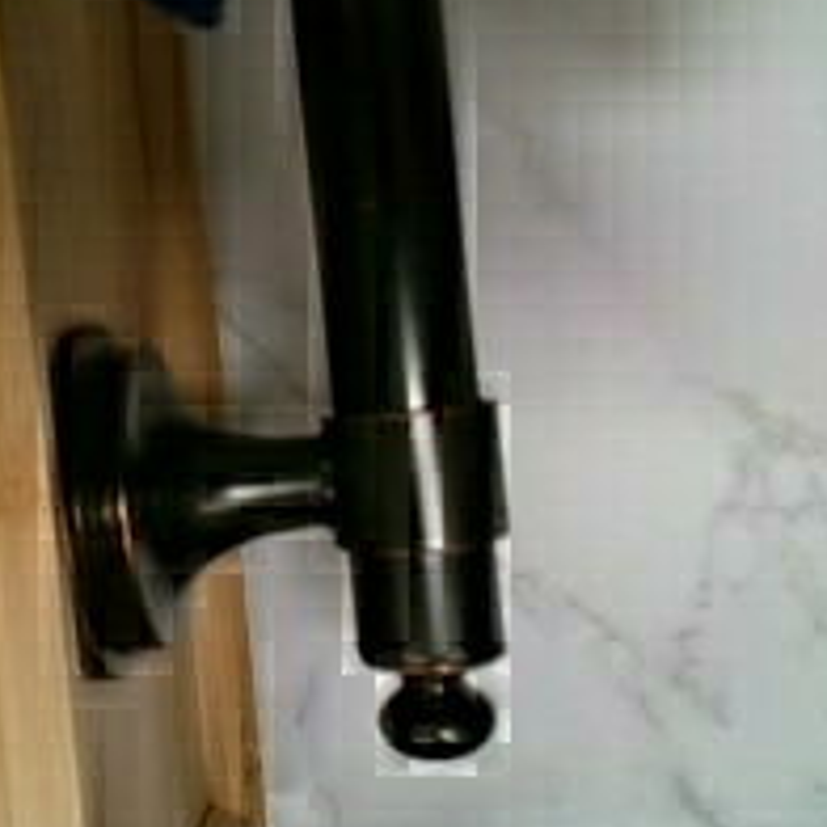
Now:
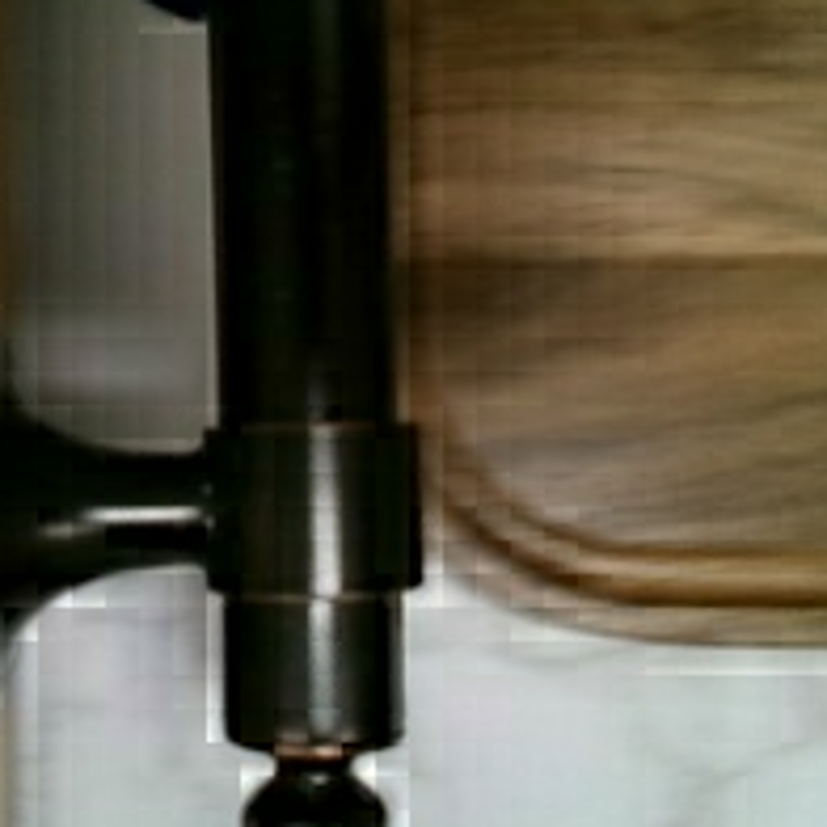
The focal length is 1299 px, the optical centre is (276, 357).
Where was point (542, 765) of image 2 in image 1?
out of view
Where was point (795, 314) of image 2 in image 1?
out of view
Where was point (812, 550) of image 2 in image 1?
out of view
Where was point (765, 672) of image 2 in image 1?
out of view
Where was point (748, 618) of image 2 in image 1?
out of view
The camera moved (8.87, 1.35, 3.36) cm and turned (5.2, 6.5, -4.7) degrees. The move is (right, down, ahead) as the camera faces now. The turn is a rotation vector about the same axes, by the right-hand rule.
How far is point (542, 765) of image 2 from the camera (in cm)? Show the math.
Match in image 1: out of view, so can't triangulate
Estimated depth ≈ 23.1 cm
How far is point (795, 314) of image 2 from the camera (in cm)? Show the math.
Match in image 1: out of view, so can't triangulate
Estimated depth ≈ 22.0 cm
